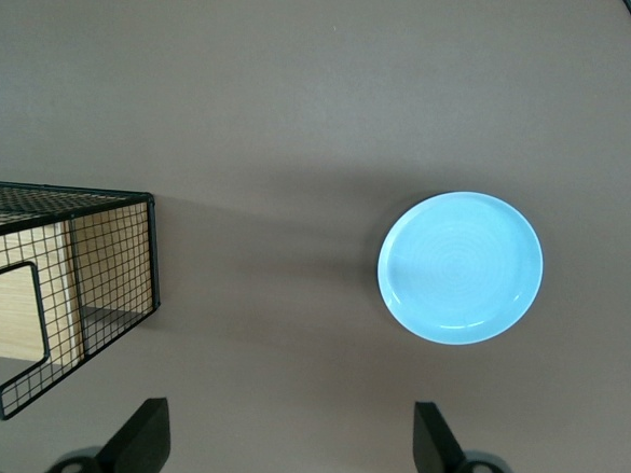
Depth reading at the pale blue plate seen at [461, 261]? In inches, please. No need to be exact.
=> Approx. 20 in.
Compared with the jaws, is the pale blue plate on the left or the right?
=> Right.
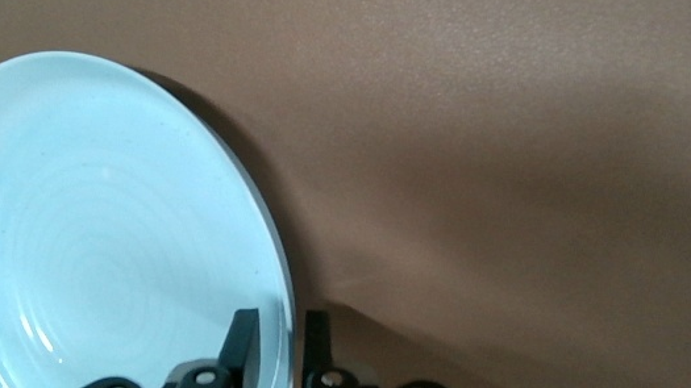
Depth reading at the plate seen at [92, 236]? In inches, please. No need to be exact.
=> Approx. 8 in.
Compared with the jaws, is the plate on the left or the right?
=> Left.
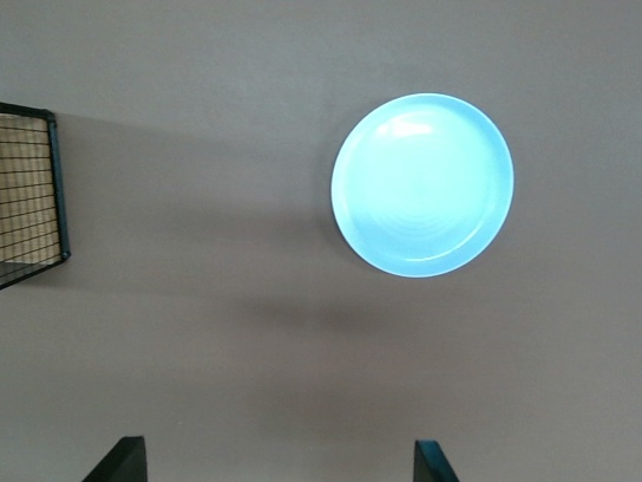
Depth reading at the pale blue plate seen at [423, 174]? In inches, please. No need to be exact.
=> Approx. 19 in.
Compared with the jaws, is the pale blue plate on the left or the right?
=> Right.
